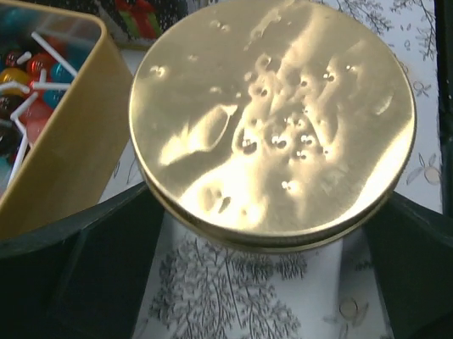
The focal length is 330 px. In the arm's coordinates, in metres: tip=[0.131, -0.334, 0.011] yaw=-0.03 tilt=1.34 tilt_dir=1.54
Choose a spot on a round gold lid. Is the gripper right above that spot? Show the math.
Round gold lid: at (272, 108)
Where the gripper would land: (261, 185)
Error right in the picture ≈ 0.003 m
Error up in the picture ≈ -0.001 m
Picture right, in the arm's axes = (cos(yaw), sin(yaw)) = (cos(-0.03), sin(-0.03)) = (1.000, -0.030)
Picture up, in the arm's axes = (-sin(yaw), cos(yaw)) = (0.030, 1.000)
Move = error right · picture right + error up · picture up = 0.003 · (1.000, -0.030) + (-0.001) · (0.030, 1.000) = (0.003, -0.001) m
Goal = tip + move = (0.131, -0.334) + (0.003, -0.001) = (0.134, -0.335) m
Length of the move = √(0.003² + (-0.001)²) = 0.003 m
Lined up (within 0.02 m)? 0.003 < 0.02, so yes
